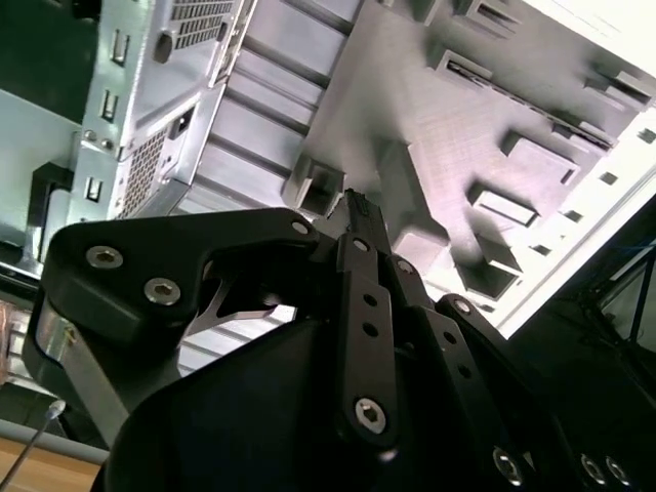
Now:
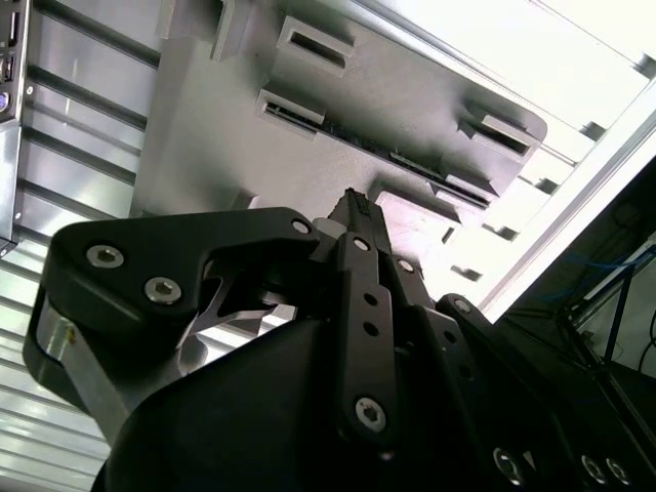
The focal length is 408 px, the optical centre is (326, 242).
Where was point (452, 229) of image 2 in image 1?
[571, 171]
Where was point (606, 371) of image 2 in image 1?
[632, 348]
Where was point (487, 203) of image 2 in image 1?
[609, 145]
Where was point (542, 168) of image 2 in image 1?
[647, 120]
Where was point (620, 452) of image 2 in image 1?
on the gripper
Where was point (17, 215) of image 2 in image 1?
[200, 163]
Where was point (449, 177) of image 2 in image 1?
[582, 124]
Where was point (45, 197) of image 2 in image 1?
[225, 148]
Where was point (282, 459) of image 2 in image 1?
on the gripper
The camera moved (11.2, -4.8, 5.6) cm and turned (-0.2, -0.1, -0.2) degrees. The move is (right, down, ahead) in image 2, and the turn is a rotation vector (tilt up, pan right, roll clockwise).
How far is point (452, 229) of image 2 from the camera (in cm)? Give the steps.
Same point in image 1: (571, 171)
Lens distortion: small
With the camera's turn undone = (571, 171) rotated by (0.2, 0.1, 0.2) degrees = (572, 170)
Parallax in x = 572 − 452 = 120 px
Pixels from centre = 572 − 326 = 246 px
Depth = (focal length × move right − pixels from centre × move ahead) ÷ parallax = (408 × 11.2 − 246 × 5.6) ÷ 120 = (4569.6 − 1377.6) ÷ 120 = 3192 ÷ 120 = 26.6 cm
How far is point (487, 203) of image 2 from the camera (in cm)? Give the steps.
Same point in image 1: (609, 145)
Lens distortion: small
With the camera's turn undone = (609, 145) rotated by (0.2, 0.1, 0.2) degrees = (611, 144)
Parallax in x = 611 − 487 = 124 px
Pixels from centre = 611 − 326 = 285 px
Depth = (focal length × move right − pixels from centre × move ahead) ÷ parallax = (408 × 11.2 − 285 × 5.6) ÷ 124 = (4569.6 − 1596) ÷ 124 = 2973.6 ÷ 124 = 24.0 cm
